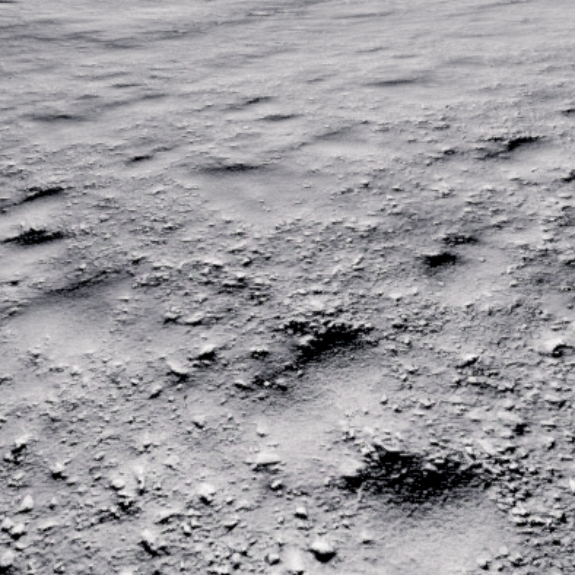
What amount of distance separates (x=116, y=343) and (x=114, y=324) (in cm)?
22

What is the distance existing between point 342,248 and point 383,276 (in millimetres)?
515

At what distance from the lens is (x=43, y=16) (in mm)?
15746

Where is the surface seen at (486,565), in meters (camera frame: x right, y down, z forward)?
(0.89, 1.25, 2.35)

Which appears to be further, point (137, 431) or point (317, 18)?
point (317, 18)

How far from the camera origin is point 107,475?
2.69m

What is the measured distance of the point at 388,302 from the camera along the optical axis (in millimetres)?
3744

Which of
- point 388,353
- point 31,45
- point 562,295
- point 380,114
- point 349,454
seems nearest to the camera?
point 349,454

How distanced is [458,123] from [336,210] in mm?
2859

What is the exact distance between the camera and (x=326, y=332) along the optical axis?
139 inches

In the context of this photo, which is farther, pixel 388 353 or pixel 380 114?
pixel 380 114

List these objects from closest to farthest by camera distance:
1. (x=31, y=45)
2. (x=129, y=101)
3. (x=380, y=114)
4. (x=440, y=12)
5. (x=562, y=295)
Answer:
(x=562, y=295) < (x=380, y=114) < (x=129, y=101) < (x=31, y=45) < (x=440, y=12)

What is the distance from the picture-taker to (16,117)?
7712mm

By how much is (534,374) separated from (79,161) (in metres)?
5.83

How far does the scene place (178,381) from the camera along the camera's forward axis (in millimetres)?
3200

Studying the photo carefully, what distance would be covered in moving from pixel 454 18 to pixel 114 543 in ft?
47.1

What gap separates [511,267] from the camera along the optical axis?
401 cm

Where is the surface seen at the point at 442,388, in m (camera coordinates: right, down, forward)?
(0.95, 0.62, 3.11)

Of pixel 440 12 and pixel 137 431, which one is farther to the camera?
pixel 440 12

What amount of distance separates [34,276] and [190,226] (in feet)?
5.15

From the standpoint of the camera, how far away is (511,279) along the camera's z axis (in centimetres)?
390

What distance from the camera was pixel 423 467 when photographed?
2.71 m

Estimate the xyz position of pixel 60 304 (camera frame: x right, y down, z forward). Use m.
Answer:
(-1.96, 0.14, 3.84)
